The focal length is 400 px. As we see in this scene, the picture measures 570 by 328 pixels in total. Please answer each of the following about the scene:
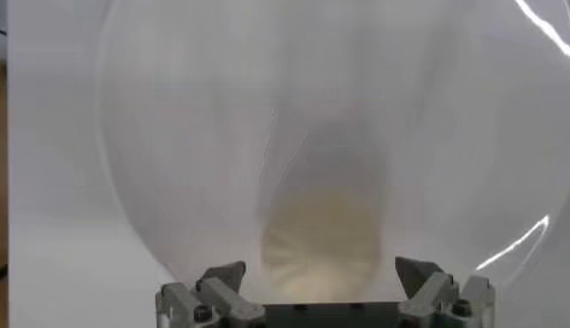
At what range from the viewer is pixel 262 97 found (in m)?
0.272

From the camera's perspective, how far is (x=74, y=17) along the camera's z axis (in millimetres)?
266

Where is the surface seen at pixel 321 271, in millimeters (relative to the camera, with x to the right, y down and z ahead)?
(26, 76, 275)

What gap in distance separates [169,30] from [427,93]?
0.177 metres

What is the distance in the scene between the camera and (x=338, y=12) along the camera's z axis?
0.271 metres

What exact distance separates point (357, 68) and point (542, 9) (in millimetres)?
131

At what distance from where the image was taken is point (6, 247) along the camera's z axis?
1.025m

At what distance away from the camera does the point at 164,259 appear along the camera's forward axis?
26.5 cm

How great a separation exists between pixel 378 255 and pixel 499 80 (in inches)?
5.97

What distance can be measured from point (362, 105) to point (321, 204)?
7.5 cm

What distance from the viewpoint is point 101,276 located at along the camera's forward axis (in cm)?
27.3

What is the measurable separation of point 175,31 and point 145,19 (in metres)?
0.018

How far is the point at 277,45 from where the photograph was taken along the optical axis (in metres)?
0.271

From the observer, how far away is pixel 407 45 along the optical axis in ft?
0.900

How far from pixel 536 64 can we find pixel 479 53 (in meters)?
0.041

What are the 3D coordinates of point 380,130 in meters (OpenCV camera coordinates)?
(0.068, -0.023, 0.278)

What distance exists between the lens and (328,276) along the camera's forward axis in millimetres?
275

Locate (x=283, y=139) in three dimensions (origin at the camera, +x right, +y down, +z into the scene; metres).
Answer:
(0.000, -0.017, 0.275)
